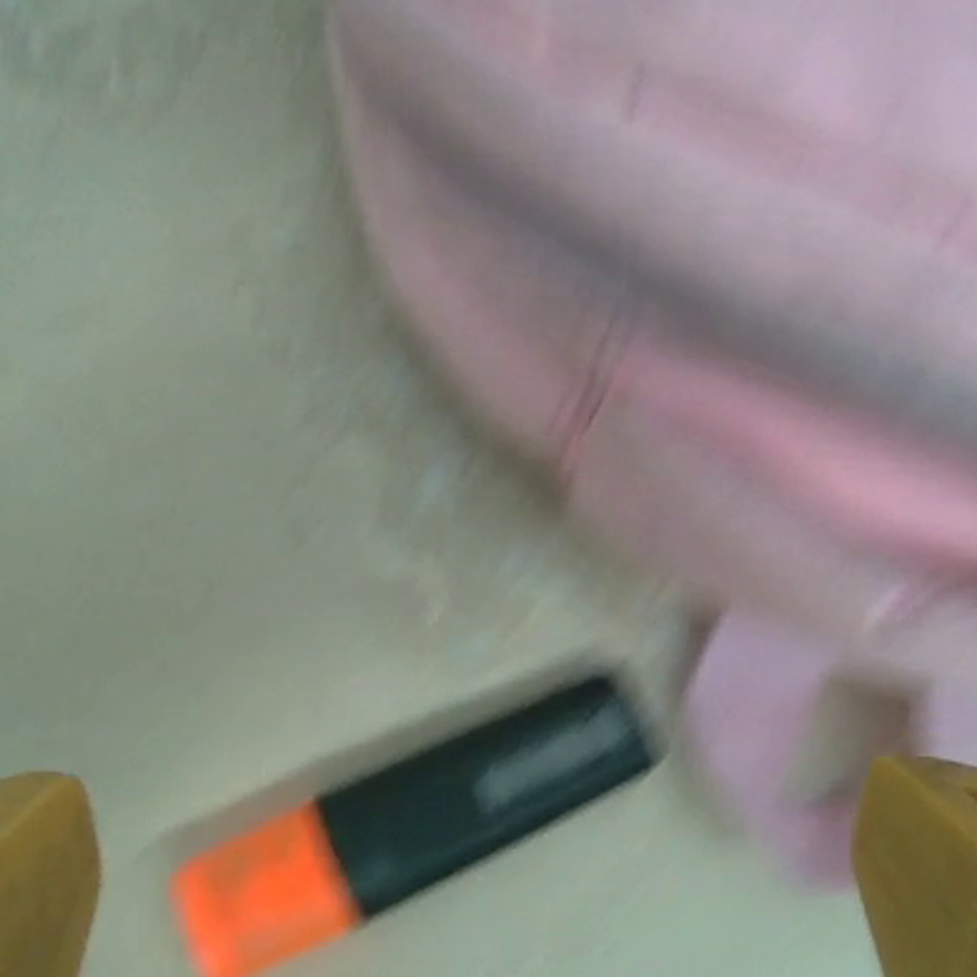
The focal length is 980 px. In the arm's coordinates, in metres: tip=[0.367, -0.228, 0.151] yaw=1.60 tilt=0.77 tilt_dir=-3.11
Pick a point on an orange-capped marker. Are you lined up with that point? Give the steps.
Orange-capped marker: at (419, 820)
Spot straight below the gripper: (466, 785)
Error right in the picture ≈ -0.009 m
Error up in the picture ≈ -0.007 m
Picture right, in the arm's axes = (cos(yaw), sin(yaw)) = (cos(1.60), sin(1.60)) = (-0.029, 1.000)
Picture up, in the arm's axes = (-sin(yaw), cos(yaw)) = (-1.000, -0.029)
Move = error right × picture right + error up × picture up = -0.009 × (-0.029, 1.000) + (-0.007) × (-1.000, -0.029) = (0.007, -0.009) m
Goal = tip + move = (0.367, -0.228) + (0.007, -0.009) = (0.374, -0.237) m
Length of the move = √(0.007² + (-0.009)²) = 0.011 m
Lined up (within 0.02 m)? 0.011 < 0.02, so yes
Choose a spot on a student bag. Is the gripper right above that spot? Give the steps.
Student bag: at (792, 231)
Spot straight below the gripper: (466, 785)
Error right in the picture ≈ 0.047 m
Error up in the picture ≈ 0.078 m
Picture right, in the arm's axes = (cos(yaw), sin(yaw)) = (cos(1.60), sin(1.60)) = (-0.029, 1.000)
Picture up, in the arm's axes = (-sin(yaw), cos(yaw)) = (-1.000, -0.029)
Move = error right × picture right + error up × picture up = 0.047 × (-0.029, 1.000) + 0.078 × (-1.000, -0.029) = (-0.079, 0.045) m
Goal = tip + move = (0.367, -0.228) + (-0.079, 0.045) = (0.288, -0.183) m
Length of the move = √((-0.079)² + 0.045²) = 0.091 m
Lined up (within 0.02 m)? 0.091 ≥ 0.02, so no
